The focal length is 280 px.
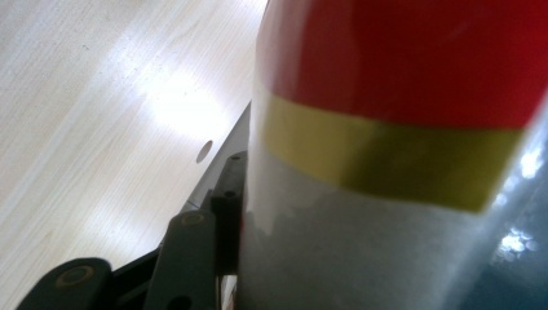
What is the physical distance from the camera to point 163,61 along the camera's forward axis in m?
0.255

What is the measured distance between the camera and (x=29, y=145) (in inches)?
6.95

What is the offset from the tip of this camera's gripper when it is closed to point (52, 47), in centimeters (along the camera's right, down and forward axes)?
(-13.2, -6.9, 4.3)

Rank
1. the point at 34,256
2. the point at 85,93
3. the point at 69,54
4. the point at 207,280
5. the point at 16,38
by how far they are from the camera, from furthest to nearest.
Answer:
1. the point at 34,256
2. the point at 85,93
3. the point at 69,54
4. the point at 16,38
5. the point at 207,280

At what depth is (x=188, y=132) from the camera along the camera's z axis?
0.397 m

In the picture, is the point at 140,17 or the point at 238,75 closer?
the point at 140,17

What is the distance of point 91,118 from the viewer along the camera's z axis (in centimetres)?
21.2

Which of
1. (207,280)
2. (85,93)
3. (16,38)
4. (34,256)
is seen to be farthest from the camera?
(34,256)

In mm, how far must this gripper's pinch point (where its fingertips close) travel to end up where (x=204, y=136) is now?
370

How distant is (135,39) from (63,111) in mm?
71

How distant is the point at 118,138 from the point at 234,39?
19.5 centimetres

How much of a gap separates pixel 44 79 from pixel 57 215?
0.431 ft

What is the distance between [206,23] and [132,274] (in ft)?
0.891

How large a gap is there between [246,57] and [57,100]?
0.291 metres

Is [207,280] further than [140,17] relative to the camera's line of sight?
No

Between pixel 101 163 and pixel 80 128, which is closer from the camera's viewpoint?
pixel 80 128

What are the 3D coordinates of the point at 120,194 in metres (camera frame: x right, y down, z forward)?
(-0.174, 0.044, 0.320)

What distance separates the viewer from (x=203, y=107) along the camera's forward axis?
0.394 meters

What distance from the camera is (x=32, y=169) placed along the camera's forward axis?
0.620 ft

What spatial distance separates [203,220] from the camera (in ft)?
0.257

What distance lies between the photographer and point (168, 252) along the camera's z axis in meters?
0.065

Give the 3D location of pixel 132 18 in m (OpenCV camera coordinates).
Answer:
(-0.098, -0.096, 0.194)

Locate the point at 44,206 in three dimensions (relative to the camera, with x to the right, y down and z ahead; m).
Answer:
(-0.179, 0.039, 0.218)

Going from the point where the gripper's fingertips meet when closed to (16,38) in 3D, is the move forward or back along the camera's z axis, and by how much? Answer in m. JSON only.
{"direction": "forward", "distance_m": 0.025}

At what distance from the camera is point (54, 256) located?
10.33 inches

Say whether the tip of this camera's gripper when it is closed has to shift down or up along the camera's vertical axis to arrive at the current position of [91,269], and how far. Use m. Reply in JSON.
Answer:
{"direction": "down", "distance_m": 0.018}

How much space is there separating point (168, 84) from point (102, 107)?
0.082 meters
